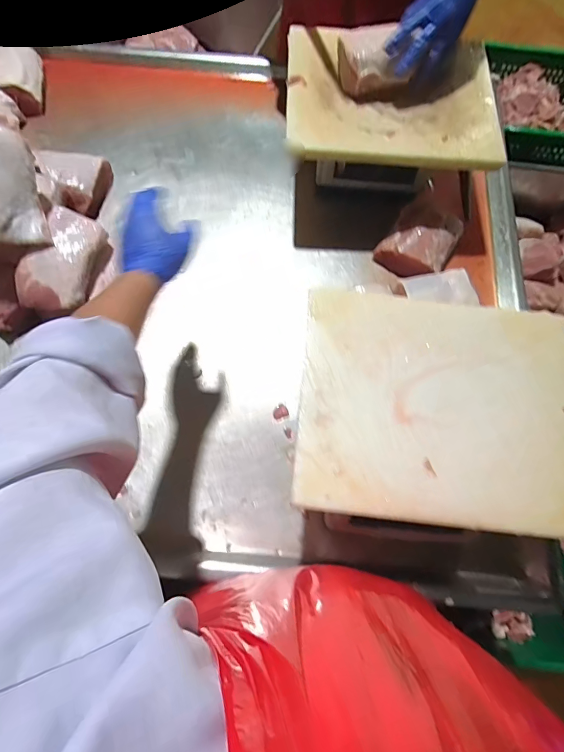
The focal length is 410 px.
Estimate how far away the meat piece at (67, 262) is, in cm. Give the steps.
Edge pixels: (88, 218), (38, 315)
Physical size ~ 18.0 cm
Size in pixels = sqrt((88 - 38)**2 + (315 - 218)**2) = 109 px
Distance from the camera = focal length * physical size / size in pixels = 410 * 18.0 / 109 = 67.7 cm
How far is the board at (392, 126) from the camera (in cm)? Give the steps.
Edge pixels: (287, 91), (497, 109)
Physical size ~ 37.6 cm
Size in pixels = sqrt((497 - 287)**2 + (109 - 91)**2) = 211 px
Distance from the camera = focal length * physical size / size in pixels = 410 * 37.6 / 211 = 73.1 cm
